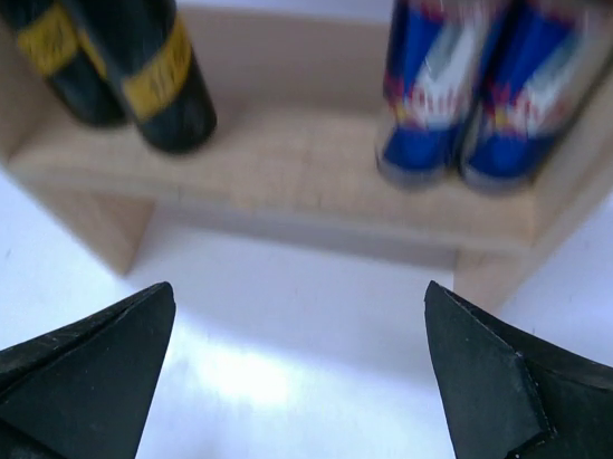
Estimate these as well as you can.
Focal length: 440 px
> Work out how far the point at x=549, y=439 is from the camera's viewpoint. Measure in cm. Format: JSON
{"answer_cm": 6.9}
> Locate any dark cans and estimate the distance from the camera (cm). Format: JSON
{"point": [159, 76], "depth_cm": 25.0}
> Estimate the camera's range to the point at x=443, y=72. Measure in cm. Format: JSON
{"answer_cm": 21.0}
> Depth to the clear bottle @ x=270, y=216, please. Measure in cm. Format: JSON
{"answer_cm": null}
